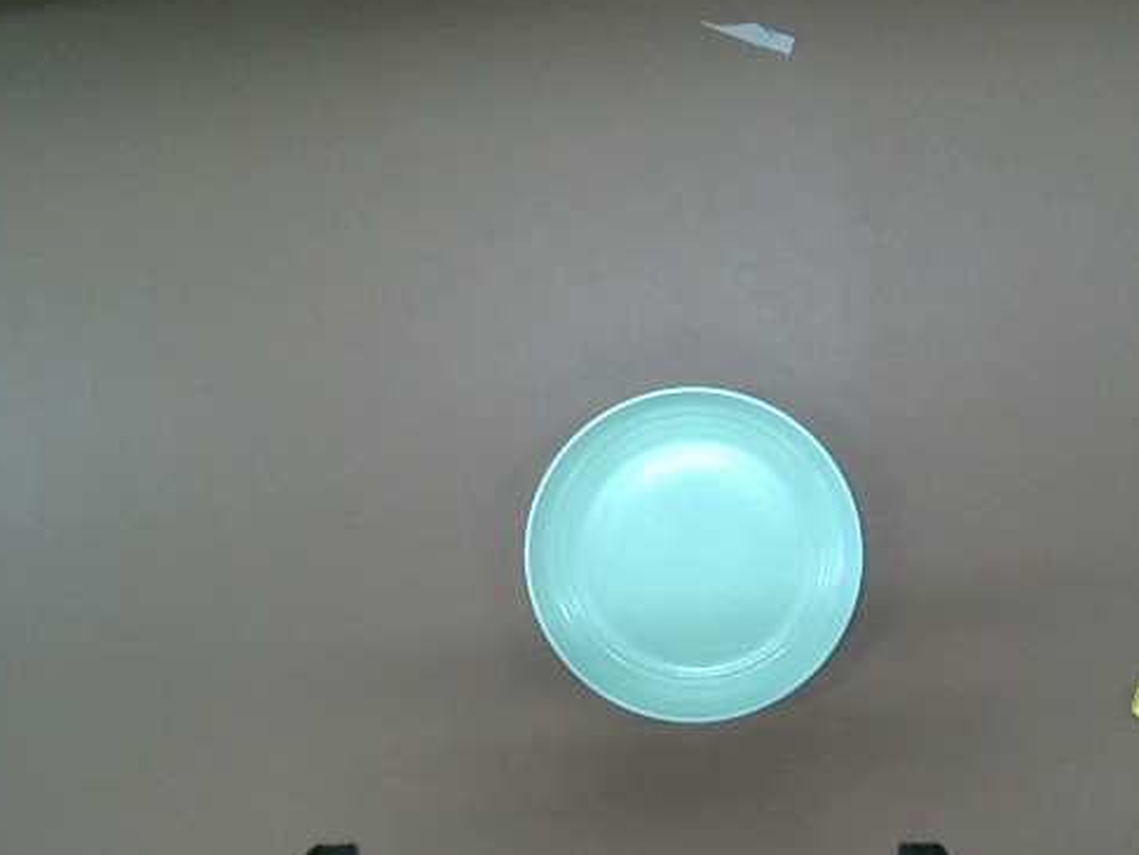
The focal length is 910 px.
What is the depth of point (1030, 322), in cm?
53.8
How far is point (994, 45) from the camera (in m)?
0.53
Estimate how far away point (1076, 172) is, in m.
0.53
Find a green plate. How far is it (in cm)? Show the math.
Position in the image: (694, 544)
Opposite edges: (526, 553), (861, 553)
Size in the image = 861 - 526 = 335 px
Real size ~ 19.6 cm
Distance from the camera = focal length * real size / size in the image = 910 * 19.6 / 335 = 53.2 cm
